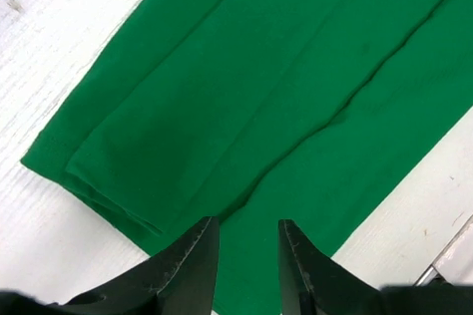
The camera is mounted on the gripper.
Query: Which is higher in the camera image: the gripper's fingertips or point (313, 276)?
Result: the gripper's fingertips
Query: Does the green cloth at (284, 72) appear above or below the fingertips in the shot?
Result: above
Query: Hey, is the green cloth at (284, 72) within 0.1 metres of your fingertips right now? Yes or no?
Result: no
